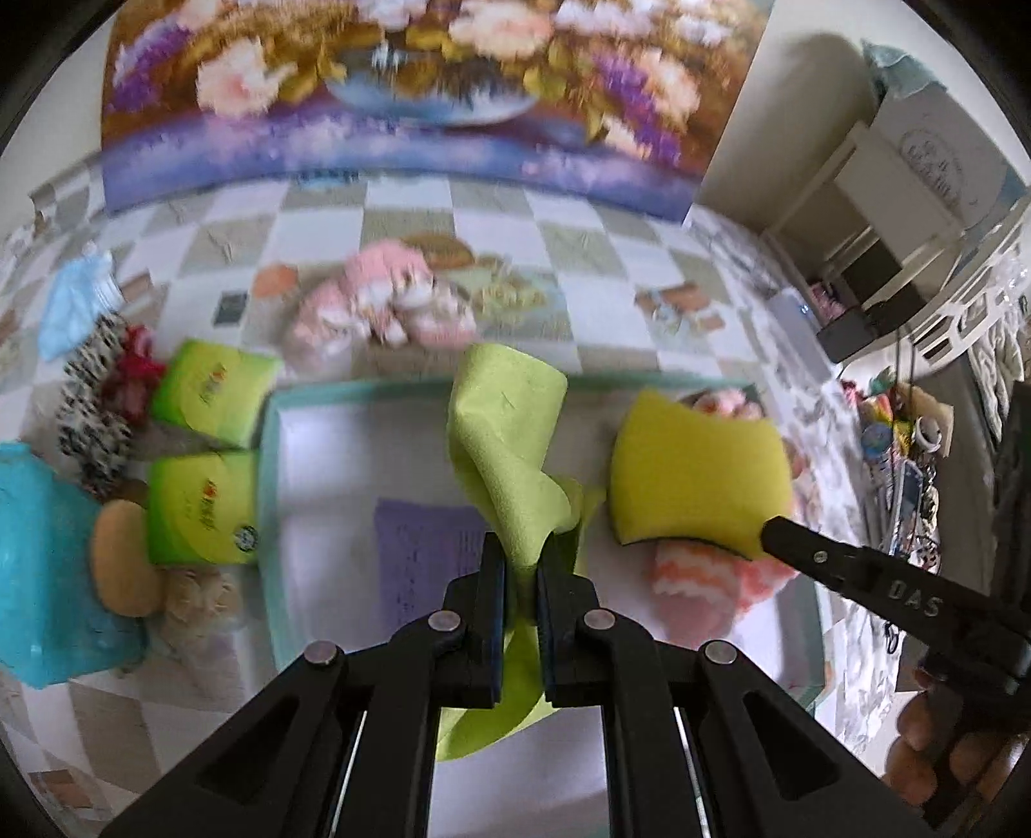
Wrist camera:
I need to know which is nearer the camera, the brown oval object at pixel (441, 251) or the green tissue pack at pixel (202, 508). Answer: The green tissue pack, I think.
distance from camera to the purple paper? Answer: Around 16.4 cm.
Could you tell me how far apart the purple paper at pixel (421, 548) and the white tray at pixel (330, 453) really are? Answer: The distance is about 6.1 cm.
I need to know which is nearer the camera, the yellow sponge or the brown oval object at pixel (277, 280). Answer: That would be the yellow sponge.
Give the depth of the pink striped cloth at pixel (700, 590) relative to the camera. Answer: That's 16.9 cm.
